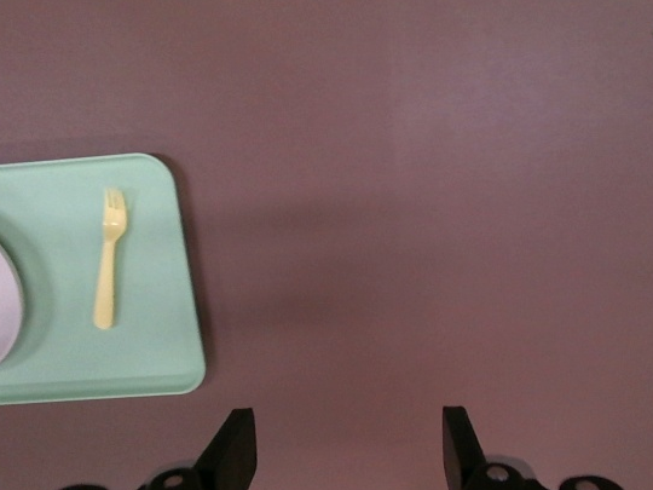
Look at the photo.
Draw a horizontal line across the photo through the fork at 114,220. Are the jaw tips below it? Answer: Yes.
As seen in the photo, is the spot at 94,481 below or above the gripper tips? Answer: Below.
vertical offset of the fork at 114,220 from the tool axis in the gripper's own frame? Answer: 5.9 centimeters up.
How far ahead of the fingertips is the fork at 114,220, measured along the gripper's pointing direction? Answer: 33.4 centimeters.
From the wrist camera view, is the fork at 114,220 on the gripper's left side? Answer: Yes.
